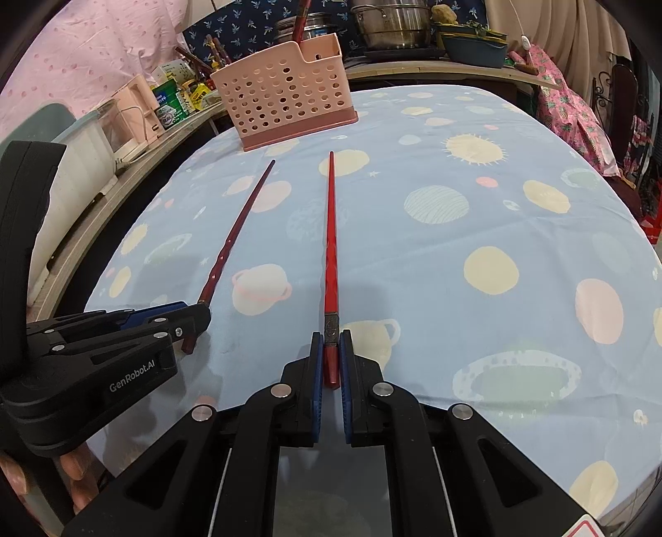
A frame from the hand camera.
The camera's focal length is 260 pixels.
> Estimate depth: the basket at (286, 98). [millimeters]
289 mm
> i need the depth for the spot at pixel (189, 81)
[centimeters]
77.5 cm
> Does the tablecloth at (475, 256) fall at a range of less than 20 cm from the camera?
Yes
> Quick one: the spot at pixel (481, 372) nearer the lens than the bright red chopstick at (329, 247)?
Yes
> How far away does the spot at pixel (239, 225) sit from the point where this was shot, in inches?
8.6 in
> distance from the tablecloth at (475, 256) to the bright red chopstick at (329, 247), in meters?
0.094 m
